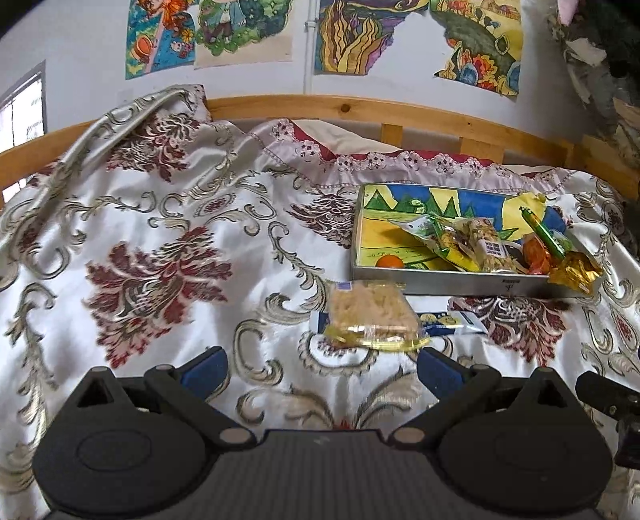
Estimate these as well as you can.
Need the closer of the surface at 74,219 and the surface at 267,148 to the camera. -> The surface at 74,219.
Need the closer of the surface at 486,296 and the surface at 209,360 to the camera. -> The surface at 209,360.
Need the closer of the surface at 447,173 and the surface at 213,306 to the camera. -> The surface at 213,306.
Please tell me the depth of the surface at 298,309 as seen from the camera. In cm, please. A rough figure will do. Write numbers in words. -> Twenty-nine centimetres.
